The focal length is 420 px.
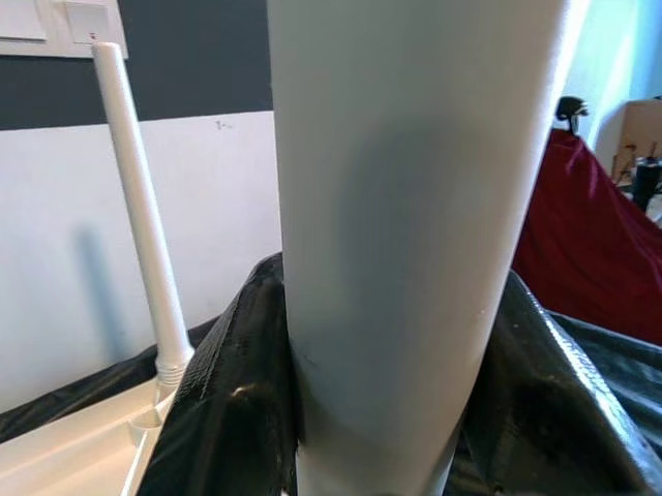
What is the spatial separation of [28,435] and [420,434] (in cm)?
61.5

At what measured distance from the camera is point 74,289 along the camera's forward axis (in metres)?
0.567

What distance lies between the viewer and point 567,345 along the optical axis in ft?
0.197

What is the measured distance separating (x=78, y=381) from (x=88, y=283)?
144 millimetres

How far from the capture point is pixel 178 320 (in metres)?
0.461

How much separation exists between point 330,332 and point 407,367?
0.012 metres

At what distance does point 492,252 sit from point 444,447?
36 mm

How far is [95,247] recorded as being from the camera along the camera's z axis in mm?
571

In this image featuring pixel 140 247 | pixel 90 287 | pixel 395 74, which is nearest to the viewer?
pixel 395 74

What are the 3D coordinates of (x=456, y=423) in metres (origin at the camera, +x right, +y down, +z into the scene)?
(0.020, 0.029, 0.068)

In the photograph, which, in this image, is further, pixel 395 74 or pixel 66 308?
pixel 66 308

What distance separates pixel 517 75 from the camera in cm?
5.3

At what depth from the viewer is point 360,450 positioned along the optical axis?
0.223ft

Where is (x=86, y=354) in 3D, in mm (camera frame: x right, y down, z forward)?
(-348, 157, 593)

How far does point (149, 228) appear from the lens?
44.1 centimetres

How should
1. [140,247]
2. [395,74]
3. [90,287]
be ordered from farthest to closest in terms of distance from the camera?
[90,287], [140,247], [395,74]

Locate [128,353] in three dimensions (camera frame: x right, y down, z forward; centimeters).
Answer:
(-30.7, 16.5, 63.3)

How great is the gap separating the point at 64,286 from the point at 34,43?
0.967ft

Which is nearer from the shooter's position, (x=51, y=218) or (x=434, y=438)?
(x=434, y=438)

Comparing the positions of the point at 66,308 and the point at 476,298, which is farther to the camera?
the point at 66,308

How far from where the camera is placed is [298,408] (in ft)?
0.232

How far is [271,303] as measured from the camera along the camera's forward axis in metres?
0.070
